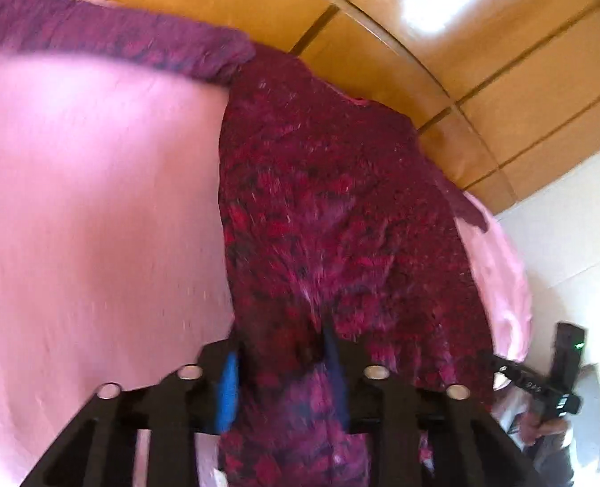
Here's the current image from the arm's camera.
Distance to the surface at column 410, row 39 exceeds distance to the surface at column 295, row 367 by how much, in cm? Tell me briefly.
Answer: The surface at column 410, row 39 sits 28.8 centimetres further back.
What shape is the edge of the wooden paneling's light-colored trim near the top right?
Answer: Curved, like an arc
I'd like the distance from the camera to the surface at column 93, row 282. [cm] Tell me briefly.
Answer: Around 11.4 centimetres.
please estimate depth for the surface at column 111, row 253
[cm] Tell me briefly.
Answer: The camera is 12.6 centimetres from the surface at column 111, row 253.
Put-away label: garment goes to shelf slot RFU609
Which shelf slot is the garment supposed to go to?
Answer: RFU609
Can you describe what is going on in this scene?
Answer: A dark red long-sleeved garment is spread out on a pink surface, with wooden paneling behind it. Two black gripper fingers reach in from the bottom of the view. At the right edge, a hand is near another black device.
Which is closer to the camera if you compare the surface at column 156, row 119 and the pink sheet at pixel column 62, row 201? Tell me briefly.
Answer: It's the pink sheet at pixel column 62, row 201.
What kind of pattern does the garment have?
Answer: Mottled red and dark print
